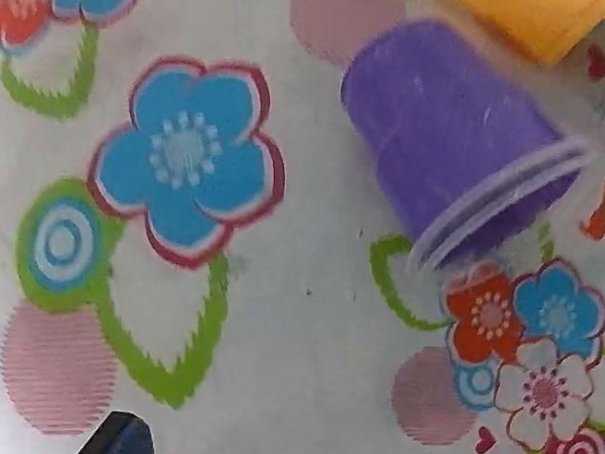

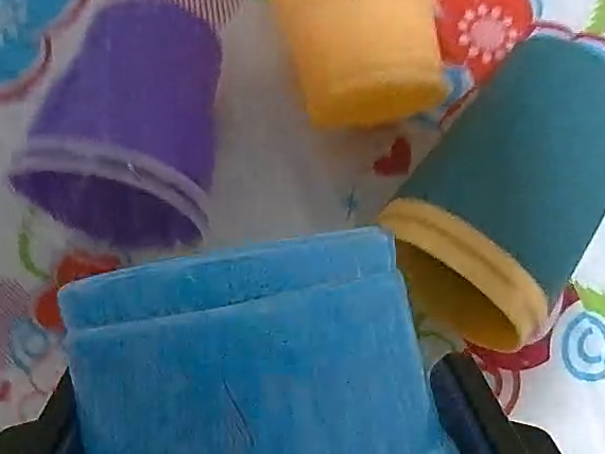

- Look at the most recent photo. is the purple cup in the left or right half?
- left
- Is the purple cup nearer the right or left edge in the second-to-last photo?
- right
